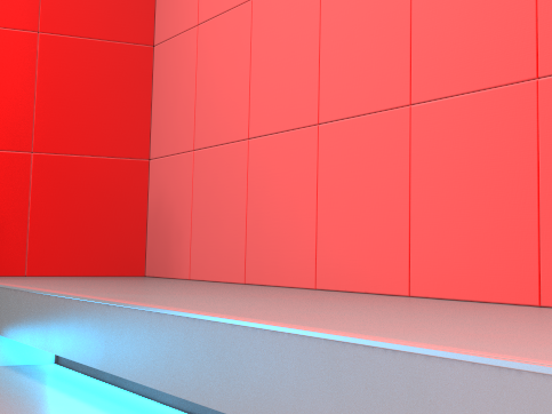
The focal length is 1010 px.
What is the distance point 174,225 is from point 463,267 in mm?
1912

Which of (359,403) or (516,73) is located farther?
(516,73)

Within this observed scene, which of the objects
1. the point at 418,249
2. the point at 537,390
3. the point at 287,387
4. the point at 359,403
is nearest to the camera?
the point at 537,390

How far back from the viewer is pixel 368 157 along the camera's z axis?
282cm

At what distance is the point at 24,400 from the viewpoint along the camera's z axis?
251cm

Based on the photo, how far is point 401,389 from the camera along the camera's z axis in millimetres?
1229

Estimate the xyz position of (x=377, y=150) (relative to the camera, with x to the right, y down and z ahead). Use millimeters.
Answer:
(281, -156, 2785)

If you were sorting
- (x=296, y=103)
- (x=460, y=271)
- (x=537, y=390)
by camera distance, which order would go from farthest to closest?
(x=296, y=103), (x=460, y=271), (x=537, y=390)

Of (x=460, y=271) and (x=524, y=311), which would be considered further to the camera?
(x=460, y=271)

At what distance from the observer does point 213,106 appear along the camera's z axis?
3831mm

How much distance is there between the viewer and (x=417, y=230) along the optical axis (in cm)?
260

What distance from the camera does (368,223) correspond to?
9.23ft

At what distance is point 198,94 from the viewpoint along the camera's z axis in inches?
156

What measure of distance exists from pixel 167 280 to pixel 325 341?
99.1 inches

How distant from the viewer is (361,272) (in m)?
2.84

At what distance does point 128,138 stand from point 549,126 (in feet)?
8.35

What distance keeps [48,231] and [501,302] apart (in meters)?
2.41

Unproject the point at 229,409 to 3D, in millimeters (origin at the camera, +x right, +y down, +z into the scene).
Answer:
(-74, 324, 1667)

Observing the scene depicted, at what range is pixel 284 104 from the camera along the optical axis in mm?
3305

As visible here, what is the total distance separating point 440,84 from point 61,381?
1.32m

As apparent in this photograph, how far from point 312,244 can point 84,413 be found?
3.28 ft

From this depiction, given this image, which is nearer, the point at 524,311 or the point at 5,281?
the point at 524,311

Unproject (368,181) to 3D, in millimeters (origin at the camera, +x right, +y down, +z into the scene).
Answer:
(259, -72, 2821)
